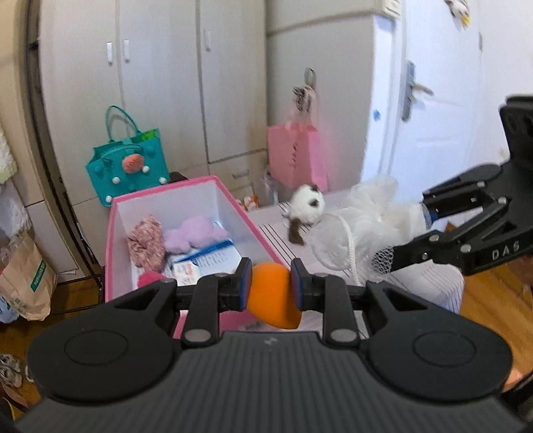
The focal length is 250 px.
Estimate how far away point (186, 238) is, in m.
0.404
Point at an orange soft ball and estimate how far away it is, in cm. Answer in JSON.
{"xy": [270, 281], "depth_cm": 13.9}
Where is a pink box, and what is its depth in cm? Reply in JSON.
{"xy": [173, 203], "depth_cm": 44.9}
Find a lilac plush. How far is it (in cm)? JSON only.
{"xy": [197, 232], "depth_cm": 41.1}
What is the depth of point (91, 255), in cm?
110.4
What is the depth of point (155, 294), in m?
0.087
